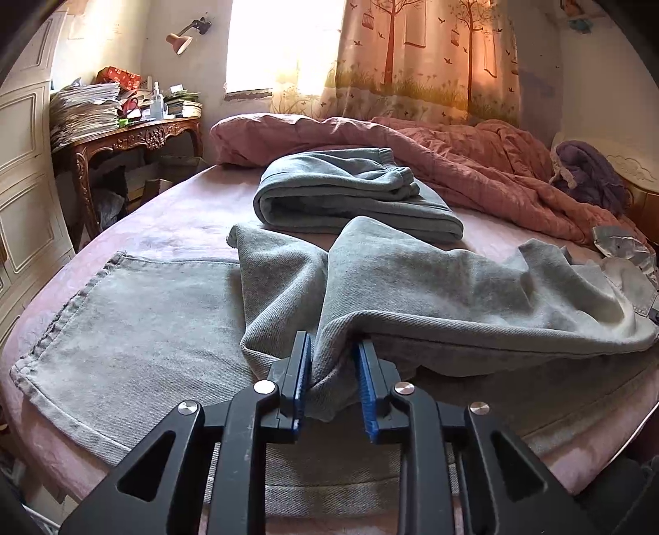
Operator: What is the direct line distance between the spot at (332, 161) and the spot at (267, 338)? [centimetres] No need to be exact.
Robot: 34 centimetres
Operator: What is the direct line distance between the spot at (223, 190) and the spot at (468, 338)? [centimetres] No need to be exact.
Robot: 53 centimetres
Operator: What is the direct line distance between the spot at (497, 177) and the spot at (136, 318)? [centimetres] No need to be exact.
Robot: 74 centimetres
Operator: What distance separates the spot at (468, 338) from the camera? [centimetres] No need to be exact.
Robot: 11 centimetres
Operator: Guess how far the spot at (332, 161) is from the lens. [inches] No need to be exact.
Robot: 15 inches
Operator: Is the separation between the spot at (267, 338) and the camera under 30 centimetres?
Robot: yep
